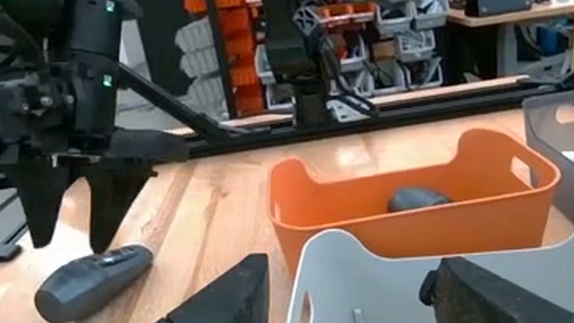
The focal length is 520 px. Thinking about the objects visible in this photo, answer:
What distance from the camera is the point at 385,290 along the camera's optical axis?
367 mm

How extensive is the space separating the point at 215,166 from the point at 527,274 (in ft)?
1.712

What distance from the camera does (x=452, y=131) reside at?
77.7cm

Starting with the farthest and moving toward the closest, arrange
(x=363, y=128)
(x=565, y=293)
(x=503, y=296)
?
(x=363, y=128) → (x=565, y=293) → (x=503, y=296)

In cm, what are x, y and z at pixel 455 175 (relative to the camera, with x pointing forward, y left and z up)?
(52.8, -17.8, -1.5)

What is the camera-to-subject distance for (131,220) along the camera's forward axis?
2.167 ft

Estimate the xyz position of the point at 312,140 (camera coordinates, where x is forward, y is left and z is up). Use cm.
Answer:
(84.8, -4.3, 3.4)

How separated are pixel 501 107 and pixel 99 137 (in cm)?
67.0

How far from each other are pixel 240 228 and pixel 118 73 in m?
0.221

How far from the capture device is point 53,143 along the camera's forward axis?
38.0cm

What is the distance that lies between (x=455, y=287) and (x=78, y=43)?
14.86 inches

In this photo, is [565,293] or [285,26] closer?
[565,293]

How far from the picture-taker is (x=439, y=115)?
84.0 centimetres

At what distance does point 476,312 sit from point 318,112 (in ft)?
2.432

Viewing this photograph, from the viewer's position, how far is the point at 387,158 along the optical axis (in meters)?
0.727

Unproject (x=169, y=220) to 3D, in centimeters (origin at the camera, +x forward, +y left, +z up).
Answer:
(63.2, 14.8, -7.4)

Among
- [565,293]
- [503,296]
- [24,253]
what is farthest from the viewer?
[24,253]

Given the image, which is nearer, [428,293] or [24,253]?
[428,293]

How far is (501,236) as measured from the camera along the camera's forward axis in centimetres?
36.9

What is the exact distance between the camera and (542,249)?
1.103 feet

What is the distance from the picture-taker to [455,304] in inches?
3.51

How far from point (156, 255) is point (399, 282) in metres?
0.294

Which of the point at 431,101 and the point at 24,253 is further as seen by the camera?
the point at 431,101
